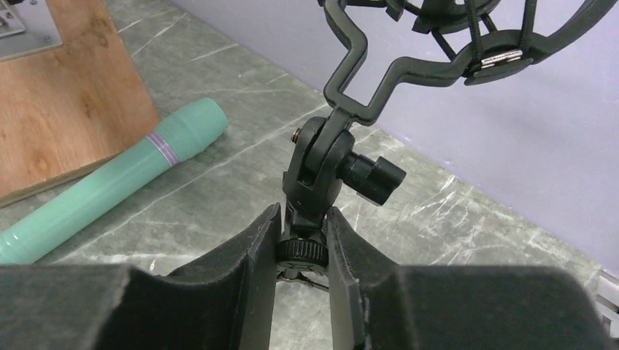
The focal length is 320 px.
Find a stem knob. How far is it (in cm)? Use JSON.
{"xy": [303, 252], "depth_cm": 12.4}
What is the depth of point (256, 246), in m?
0.094
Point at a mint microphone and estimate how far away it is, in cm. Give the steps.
Location: (110, 183)
Edge pixels: (99, 168), (121, 201)
Size in pixels = √((121 - 99)² + (201 - 168)²) = 40 px
Actual size ≈ 3.3 cm
Depth = focal length · actual size / size in pixels = 320 · 3.3 / 40 = 26.4 cm
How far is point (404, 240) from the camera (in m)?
0.302
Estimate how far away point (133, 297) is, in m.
0.035
